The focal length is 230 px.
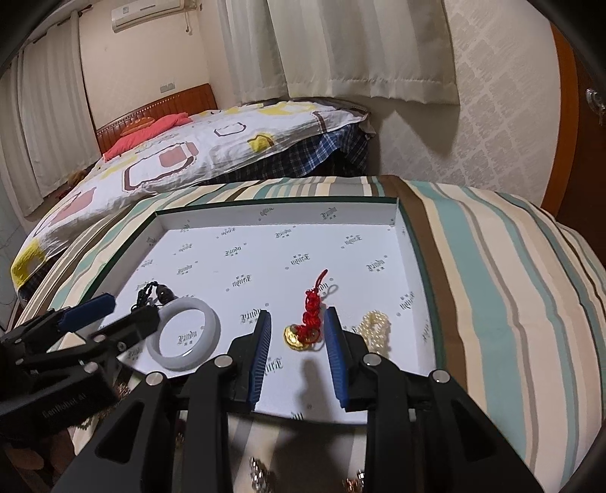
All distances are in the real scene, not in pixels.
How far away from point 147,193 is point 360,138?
2.604ft

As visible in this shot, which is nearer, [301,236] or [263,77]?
[301,236]

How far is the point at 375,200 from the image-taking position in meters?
0.233

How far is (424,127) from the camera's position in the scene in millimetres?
611

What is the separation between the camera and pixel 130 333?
0.327 ft

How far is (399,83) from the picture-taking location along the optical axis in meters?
0.523

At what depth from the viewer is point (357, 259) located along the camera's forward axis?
8.48 inches

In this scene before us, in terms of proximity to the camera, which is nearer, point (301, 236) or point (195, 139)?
point (301, 236)

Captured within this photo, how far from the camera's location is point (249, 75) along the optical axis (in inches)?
40.81

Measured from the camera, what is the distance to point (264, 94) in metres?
1.042

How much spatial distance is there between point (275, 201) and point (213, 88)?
271.0 cm

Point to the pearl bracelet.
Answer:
(375, 327)

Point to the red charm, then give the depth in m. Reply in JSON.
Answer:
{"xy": [312, 303], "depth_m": 0.172}

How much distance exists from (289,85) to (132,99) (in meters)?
1.991

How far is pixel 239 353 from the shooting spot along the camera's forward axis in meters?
0.084

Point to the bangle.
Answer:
[181, 364]

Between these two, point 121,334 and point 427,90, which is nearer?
point 121,334

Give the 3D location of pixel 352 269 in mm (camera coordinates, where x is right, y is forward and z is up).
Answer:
(51, 206, -9)

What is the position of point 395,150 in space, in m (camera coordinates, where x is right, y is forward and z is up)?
(0.390, 0.777, 0.426)

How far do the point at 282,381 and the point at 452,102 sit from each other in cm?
79.4
